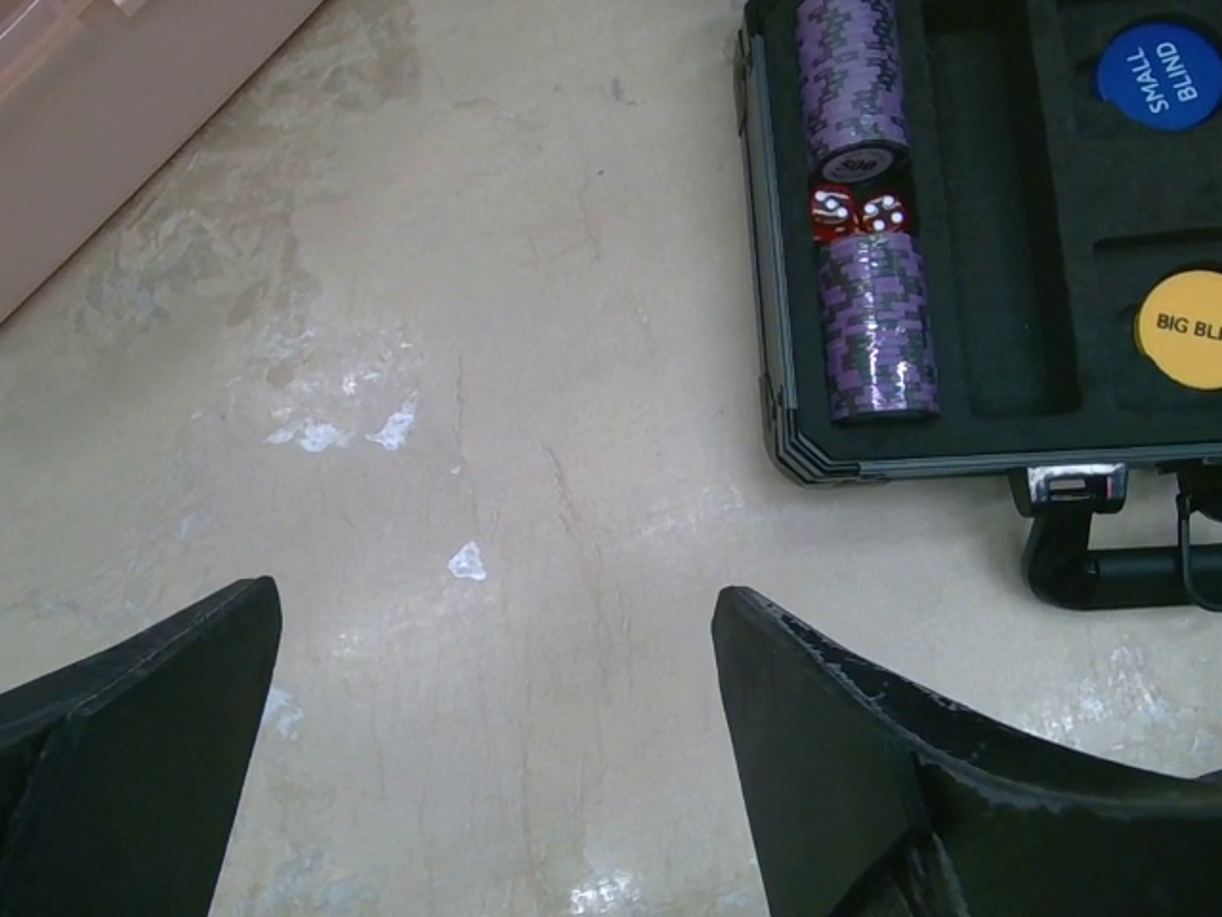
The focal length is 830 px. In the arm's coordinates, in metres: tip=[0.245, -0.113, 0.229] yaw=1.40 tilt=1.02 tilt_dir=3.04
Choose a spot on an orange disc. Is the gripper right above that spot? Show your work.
Orange disc: pixel (1203, 331)
Spot straight below the gripper: (567, 605)
Error right in the image ≈ 0.253 m
Error up in the image ≈ 0.106 m
Image right, in the arm's axes = (cos(yaw), sin(yaw)) = (cos(1.40), sin(1.40)) = (0.170, 0.985)
Image up, in the arm's axes = (-sin(yaw), cos(yaw)) = (-0.985, 0.170)
Move = error right * image right + error up * image up = 0.253 * (0.170, 0.985) + 0.106 * (-0.985, 0.170) = (-0.061, 0.267) m
New position = tip + move = (0.245, -0.113) + (-0.061, 0.267) = (0.184, 0.154) m
Length of the move = sqrt((-0.061)^2 + 0.267^2) = 0.274 m
Lined up (within 0.02 m)? 0.274 >= 0.02, so no
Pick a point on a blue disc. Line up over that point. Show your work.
Blue disc: pixel (1161, 73)
Spot straight below the gripper: (567, 605)
Error right in the image ≈ 0.248 m
Error up in the image ≈ 0.216 m
Image right, in the arm's axes = (cos(yaw), sin(yaw)) = (cos(1.40), sin(1.40)) = (0.170, 0.985)
Image up, in the arm's axes = (-sin(yaw), cos(yaw)) = (-0.985, 0.170)
Move = error right * image right + error up * image up = 0.248 * (0.170, 0.985) + 0.216 * (-0.985, 0.170) = (-0.171, 0.281) m
New position = tip + move = (0.245, -0.113) + (-0.171, 0.281) = (0.074, 0.168) m
Length of the move = sqrt((-0.171)^2 + 0.281^2) = 0.329 m
Lined up before the move (within 0.02 m)? 0.329 >= 0.02, so no
